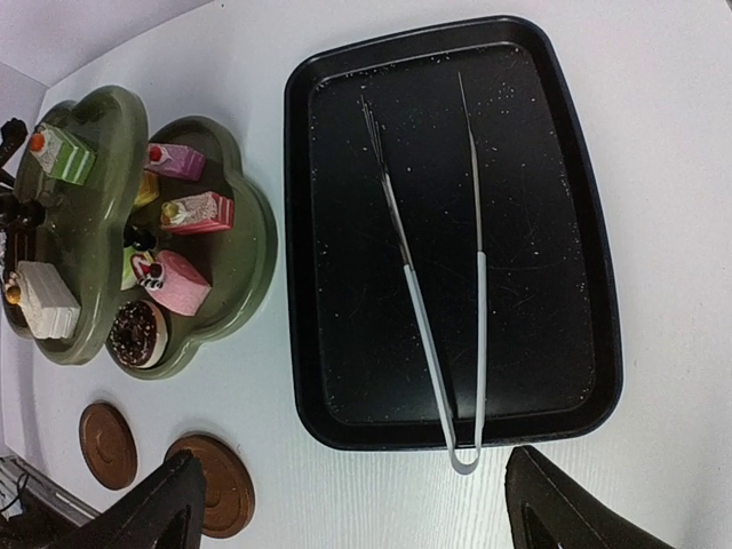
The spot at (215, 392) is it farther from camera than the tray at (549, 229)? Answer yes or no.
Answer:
Yes.
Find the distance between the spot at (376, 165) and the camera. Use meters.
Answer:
0.320 meters.
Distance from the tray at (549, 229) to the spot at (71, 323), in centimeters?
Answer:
36.0 centimeters.
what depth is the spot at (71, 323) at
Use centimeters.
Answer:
23.1 centimeters.
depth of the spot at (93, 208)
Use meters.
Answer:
0.239 meters.
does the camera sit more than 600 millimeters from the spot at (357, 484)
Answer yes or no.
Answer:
No.
